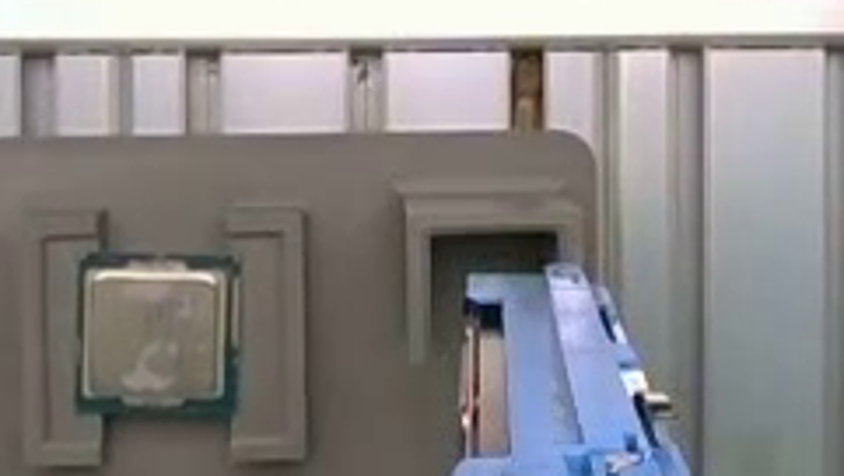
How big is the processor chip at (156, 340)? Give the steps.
Physical span ≈ 3.5 cm
Endpoints: (155, 409), (159, 255)
Apparent span = sqrt((159 - 155)^2 + (409 - 255)^2) = 154 px
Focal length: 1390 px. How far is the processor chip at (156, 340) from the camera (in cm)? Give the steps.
Depth = focal length * physical span / apparent span = 1390 * 3.5 / 154 = 31.6 cm
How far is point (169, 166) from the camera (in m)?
0.327
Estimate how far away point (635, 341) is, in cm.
34.8
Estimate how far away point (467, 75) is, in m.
0.344
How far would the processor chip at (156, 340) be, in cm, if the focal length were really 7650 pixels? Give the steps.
Depth = focal length * physical span / apparent span = 7650 * 3.5 / 154 = 173.9 cm
